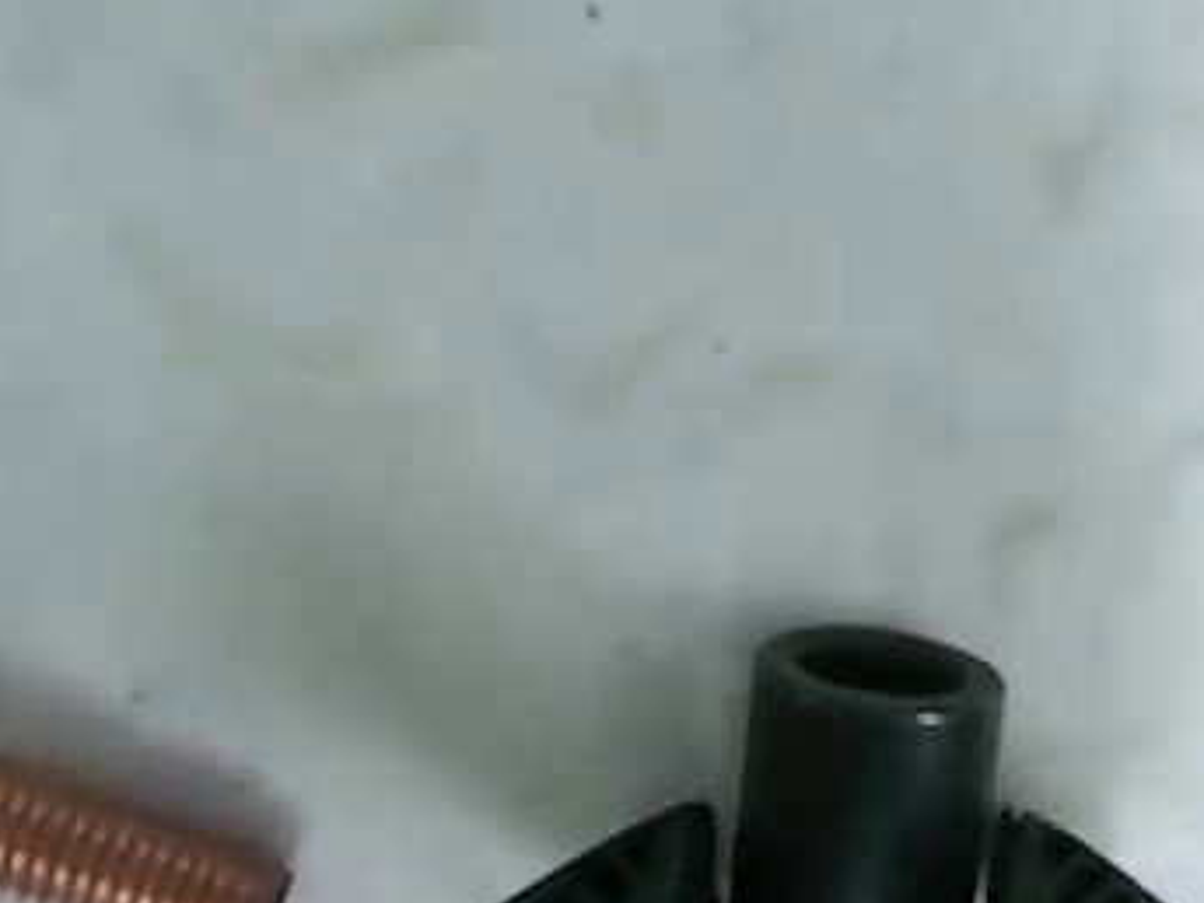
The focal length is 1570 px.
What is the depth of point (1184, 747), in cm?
12.1
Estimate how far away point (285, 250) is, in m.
0.107
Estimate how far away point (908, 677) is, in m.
0.115
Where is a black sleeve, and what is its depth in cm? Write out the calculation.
Pixel: (855, 820)
Edge pixels: (731, 874), (974, 902)
Apparent span = sqrt((974 - 731)**2 + (902 - 874)**2) = 245 px
Physical span ~ 1.8 cm
Distance = focal length * physical span / apparent span = 1570 * 1.8 / 245 = 11.5 cm
